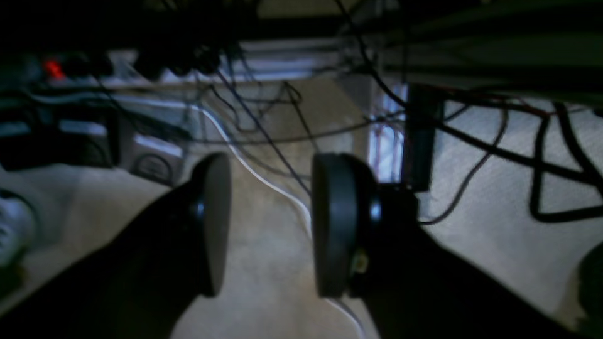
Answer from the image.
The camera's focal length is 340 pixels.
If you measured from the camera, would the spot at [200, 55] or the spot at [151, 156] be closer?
spot at [200, 55]
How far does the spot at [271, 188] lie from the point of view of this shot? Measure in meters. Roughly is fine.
0.69
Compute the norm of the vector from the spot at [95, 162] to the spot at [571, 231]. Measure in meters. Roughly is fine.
0.99
